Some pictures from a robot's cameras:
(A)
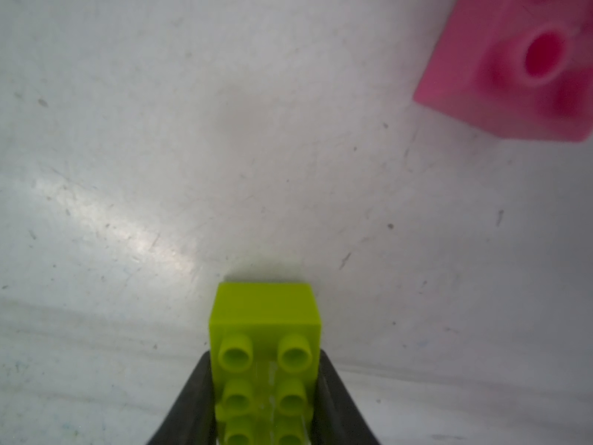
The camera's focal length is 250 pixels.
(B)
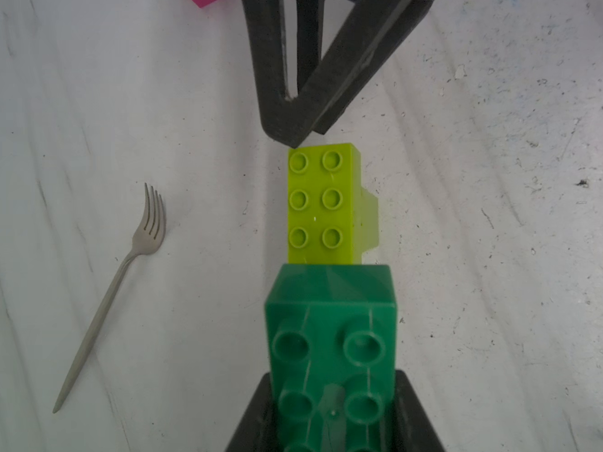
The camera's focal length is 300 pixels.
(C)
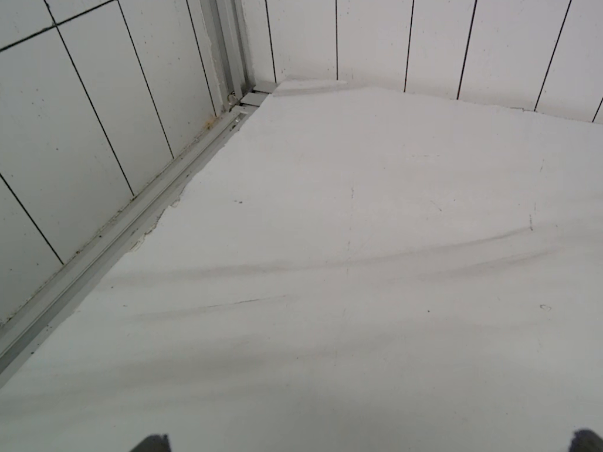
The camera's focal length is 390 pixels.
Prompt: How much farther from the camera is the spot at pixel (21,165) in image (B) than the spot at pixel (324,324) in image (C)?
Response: 10.1 cm.

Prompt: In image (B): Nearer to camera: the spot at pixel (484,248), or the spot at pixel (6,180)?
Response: The spot at pixel (484,248).

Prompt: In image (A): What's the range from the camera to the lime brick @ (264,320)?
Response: 7.3 cm.

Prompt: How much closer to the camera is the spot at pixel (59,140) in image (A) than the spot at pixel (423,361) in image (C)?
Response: 12.7 cm.

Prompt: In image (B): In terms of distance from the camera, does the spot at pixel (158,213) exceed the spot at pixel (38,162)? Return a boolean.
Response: False

